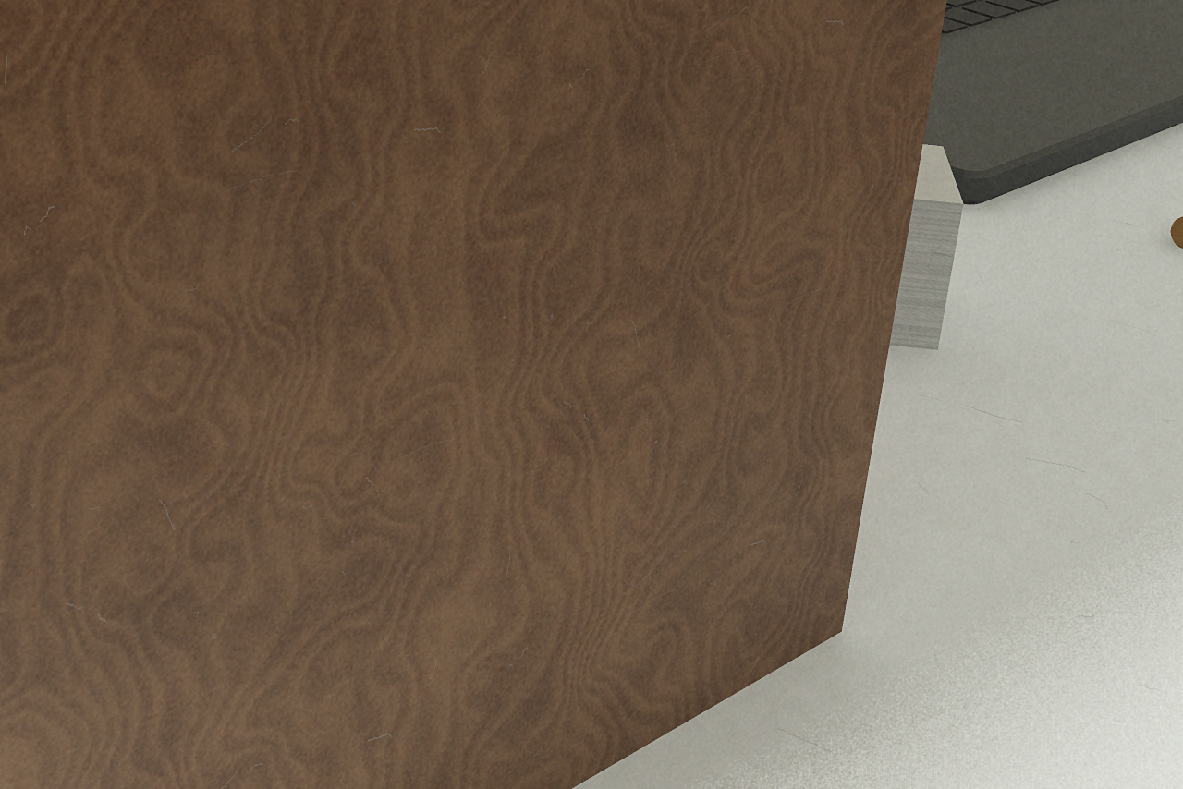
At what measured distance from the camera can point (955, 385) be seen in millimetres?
688

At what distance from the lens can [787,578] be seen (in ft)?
1.728

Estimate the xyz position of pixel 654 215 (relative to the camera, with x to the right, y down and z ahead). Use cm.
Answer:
(1.1, -3.2, 44.1)

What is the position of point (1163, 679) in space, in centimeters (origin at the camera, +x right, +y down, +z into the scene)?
(12.8, 6.4, 55.0)

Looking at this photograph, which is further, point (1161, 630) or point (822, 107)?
point (1161, 630)

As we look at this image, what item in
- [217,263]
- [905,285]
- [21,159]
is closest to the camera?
[21,159]

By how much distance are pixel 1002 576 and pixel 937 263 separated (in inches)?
5.41

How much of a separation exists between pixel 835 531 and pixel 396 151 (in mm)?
189

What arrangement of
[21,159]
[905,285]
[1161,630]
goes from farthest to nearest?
[905,285], [1161,630], [21,159]

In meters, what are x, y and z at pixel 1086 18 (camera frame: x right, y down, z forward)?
(0.205, -0.156, 1.019)

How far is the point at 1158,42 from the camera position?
0.995 m

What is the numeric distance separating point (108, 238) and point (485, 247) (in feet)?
0.270

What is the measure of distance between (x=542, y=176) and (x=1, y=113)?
11.6 centimetres

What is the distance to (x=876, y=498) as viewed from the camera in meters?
0.619

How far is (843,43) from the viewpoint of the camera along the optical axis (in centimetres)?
47.0

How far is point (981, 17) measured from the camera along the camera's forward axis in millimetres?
999

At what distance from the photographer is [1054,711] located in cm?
53.3

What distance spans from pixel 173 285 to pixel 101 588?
0.047 m

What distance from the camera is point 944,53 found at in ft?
3.115

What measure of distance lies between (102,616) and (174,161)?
7.0cm

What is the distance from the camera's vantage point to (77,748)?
37.0 cm

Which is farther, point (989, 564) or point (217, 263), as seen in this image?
point (989, 564)

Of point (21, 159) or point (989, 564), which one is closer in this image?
point (21, 159)
